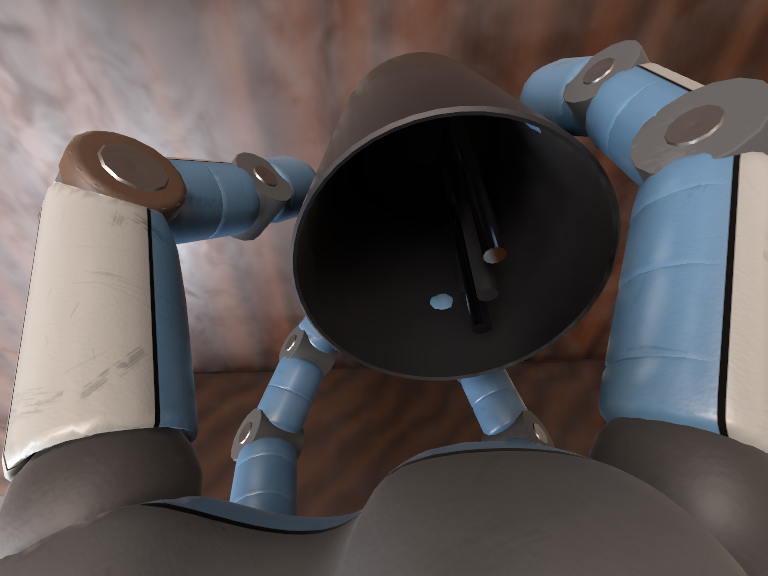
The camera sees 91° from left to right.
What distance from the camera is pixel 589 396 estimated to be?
394 mm

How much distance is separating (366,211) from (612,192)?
0.148 metres

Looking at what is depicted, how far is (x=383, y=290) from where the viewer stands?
18.2cm

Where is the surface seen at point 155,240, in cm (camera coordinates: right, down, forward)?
(-4.3, -0.9, 7.1)

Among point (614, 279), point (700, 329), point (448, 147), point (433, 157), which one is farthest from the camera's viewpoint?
point (614, 279)

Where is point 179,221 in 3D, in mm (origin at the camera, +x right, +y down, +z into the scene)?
(-48, -16, 88)

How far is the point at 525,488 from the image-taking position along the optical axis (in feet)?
0.101

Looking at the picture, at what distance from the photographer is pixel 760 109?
61mm

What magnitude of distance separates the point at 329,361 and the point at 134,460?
0.124 m

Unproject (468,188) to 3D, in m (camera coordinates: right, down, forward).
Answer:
(0.035, -0.041, 0.155)

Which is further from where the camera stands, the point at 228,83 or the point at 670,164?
the point at 228,83

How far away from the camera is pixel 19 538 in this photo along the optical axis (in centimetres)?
4.3

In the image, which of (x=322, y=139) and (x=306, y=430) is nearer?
(x=322, y=139)

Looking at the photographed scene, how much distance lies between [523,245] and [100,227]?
0.507 feet

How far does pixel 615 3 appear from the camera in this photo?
23.3 centimetres

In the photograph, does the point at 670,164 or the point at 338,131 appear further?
the point at 338,131

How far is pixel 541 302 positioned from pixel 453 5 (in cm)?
20.0

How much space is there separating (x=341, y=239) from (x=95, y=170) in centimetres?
11.5

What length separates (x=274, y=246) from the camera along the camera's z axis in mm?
340

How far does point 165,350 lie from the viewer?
0.198 ft

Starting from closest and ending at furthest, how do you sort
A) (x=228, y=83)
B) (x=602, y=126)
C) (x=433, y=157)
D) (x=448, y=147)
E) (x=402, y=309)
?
(x=602, y=126), (x=402, y=309), (x=448, y=147), (x=433, y=157), (x=228, y=83)

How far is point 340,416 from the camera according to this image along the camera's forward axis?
0.386m

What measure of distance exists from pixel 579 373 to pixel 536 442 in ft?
1.034
